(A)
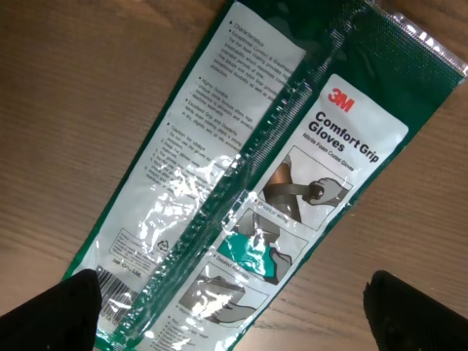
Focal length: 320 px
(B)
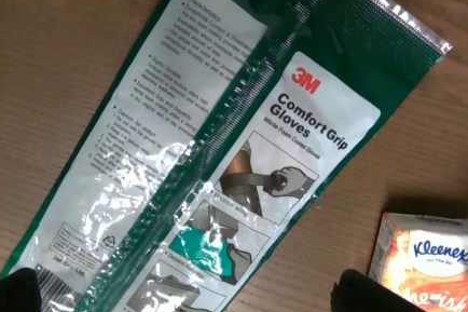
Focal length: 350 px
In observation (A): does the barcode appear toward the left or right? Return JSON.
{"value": "left"}
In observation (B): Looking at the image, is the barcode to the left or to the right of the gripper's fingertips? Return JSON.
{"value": "left"}
